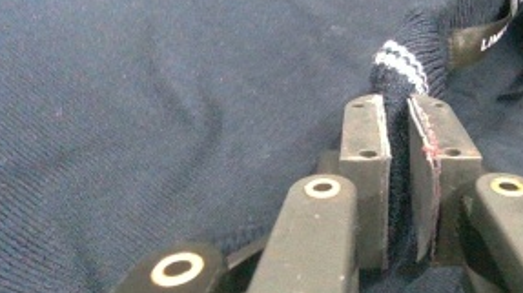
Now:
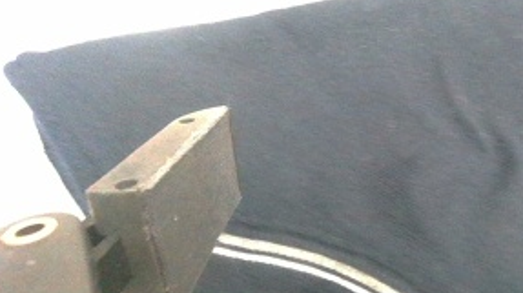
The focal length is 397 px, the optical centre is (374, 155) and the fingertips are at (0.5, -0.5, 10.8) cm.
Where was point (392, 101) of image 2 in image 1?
[66, 80]
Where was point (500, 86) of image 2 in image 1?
[232, 41]
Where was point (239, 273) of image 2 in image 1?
out of view
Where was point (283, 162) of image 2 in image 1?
out of view
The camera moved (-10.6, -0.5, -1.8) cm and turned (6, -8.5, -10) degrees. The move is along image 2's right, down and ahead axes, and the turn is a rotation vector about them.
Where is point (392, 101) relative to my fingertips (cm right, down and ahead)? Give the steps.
In image 1: (66, 80)
Lens distortion: small
With the camera's turn undone = (66, 80) rotated by (-6, 8.5, 10) degrees = (167, 85)
Disparity in x = 167 - 392 = -225 px
Pixels from centre = 167 - 374 = -207 px
Depth = (focal length * move right - pixels from centre * move ahead) / disparity = (397 * (-10.6) - (-207) * (-1.8)) / (-225) = (-4208.2 - 372.6) / (-225) = -4580.8 / (-225) = 20.4 cm
Right of the camera = (x - centre x) * depth / focal length = (392 - 374) * 20.4 / 397 = 0.9 cm
Down from the camera = (y - centre y) * depth / focal length = (101 - 155) * 20.4 / 397 = -2.8 cm
From the fingertips = (right, down, depth) - fingertips = (0.9, -2.8, 20.4) - (0.5, -0.5, 10.8) = (0.4, -2.3, 9.6) cm
Between the fingers? no
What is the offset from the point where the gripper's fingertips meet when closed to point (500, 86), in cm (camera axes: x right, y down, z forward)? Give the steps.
In image 1: (232, 41)
Lens distortion: small
With the camera's turn undone = (232, 41) rotated by (-6, 8.5, 10) degrees = (315, 72)
Disparity in x = 315 - 500 = -185 px
Pixels from centre = 315 - 374 = -59 px
Depth = (focal length * move right - pixels from centre * move ahead) / disparity = (397 * (-10.6) - (-59) * (-1.8)) / (-185) = (-4208.2 - 106.2) / (-185) = -4314.4 / (-185) = 23.3 cm
Right of the camera = (x - centre x) * depth / focal length = (500 - 374) * 23.3 / 397 = 7.4 cm
Down from the camera = (y - centre y) * depth / focal length = (86 - 155) * 23.3 / 397 = -4.0 cm
From the fingertips = (right, down, depth) - fingertips = (7.4, -4.0, 23.3) - (0.5, -0.5, 10.8) = (6.9, -3.5, 12.5) cm
Between the fingers? no
